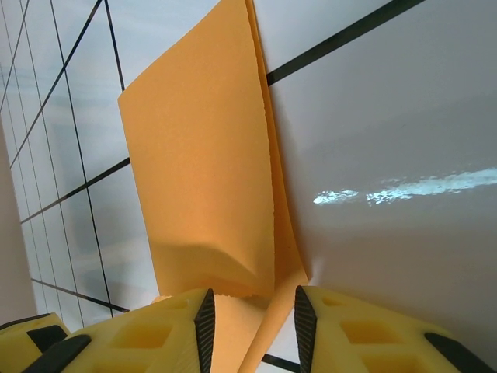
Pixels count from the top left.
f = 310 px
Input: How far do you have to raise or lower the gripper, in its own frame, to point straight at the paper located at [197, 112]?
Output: Up by 1.7 inches
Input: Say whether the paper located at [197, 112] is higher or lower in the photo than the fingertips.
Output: Higher
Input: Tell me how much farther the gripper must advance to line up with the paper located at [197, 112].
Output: 2.4 inches
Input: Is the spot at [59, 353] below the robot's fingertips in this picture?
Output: Yes
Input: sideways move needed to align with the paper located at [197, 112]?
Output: Left by 0.9 inches
